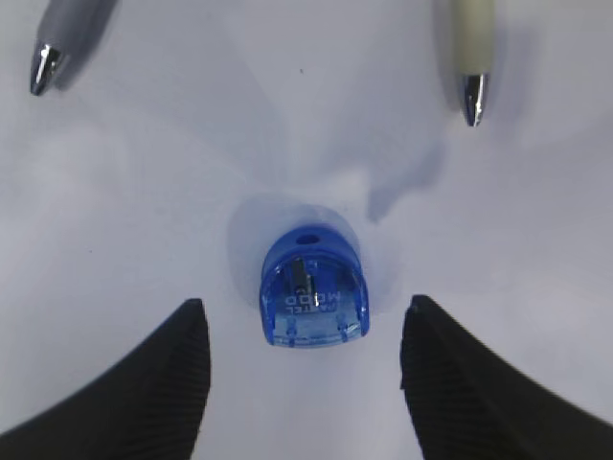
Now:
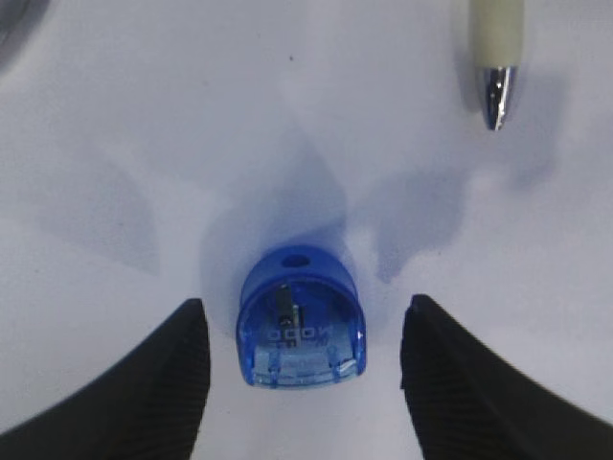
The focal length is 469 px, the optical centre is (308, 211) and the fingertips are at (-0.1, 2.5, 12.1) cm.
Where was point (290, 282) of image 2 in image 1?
[303, 256]
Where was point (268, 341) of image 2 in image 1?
[286, 306]
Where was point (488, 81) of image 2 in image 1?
[466, 86]
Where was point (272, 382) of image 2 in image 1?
[290, 342]
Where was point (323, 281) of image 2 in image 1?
[331, 256]
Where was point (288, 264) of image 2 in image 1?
[301, 241]
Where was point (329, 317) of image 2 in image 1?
[337, 286]
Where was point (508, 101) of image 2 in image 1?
[484, 100]
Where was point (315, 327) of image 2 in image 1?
[325, 293]
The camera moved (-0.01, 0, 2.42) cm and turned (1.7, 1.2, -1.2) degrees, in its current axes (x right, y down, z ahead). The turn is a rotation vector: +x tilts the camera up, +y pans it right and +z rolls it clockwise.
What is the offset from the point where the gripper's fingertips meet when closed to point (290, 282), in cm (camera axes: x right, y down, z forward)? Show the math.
Match in image 1: (303, 256)
Lens distortion: small
Corrected for the turn = (303, 256) rotated by (-1.7, -1.2, 1.2) degrees = (292, 270)
Shift in y = 270 − 282 = -12 px
Pixels from centre = 270 − 211 = 59 px
Depth = (focal length × move down − pixels from centre × move ahead) / shift = (469 × 0 − 59 × 2.42) / (-12) = (0 − 142.78) / (-12) = -142.78 / (-12) = 11.9 cm
Right of the camera = (x − centre x) × depth / focal length = (290 − 308) × 11.9 / 469 = -0.5 cm
Down from the camera = (y − centre y) × depth / focal length = (282 − 211) × 11.9 / 469 = 1.8 cm
From the fingertips = (right, down, depth) − fingertips = (-0.5, 1.8, 11.9) − (-0.1, 2.5, 12.1) = (-0.4, -0.7, -0.2) cm
Between the fingers? yes
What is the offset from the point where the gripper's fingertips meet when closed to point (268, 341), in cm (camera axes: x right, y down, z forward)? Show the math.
Match in image 1: (286, 306)
Lens distortion: small
Corrected for the turn = (286, 306) rotated by (-1.7, -1.2, 1.2) degrees = (274, 320)
Shift in y = 320 − 341 = -21 px
Pixels from centre = 320 − 211 = 109 px
Depth = (focal length × move down − pixels from centre × move ahead) / shift = (469 × 0 − 109 × 2.42) / (-21) = (0 − 263.78) / (-21) = -263.78 / (-21) = 12.6 cm
Right of the camera = (x − centre x) × depth / focal length = (268 − 308) × 12.6 / 469 = -1.1 cm
Down from the camera = (y − centre y) × depth / focal length = (341 − 211) × 12.6 / 469 = 3.5 cm
From the fingertips = (right, down, depth) − fingertips = (-1.1, 3.5, 12.6) − (-0.1, 2.5, 12.1) = (-1.0, 1.0, 0.5) cm
Between the fingers? maybe
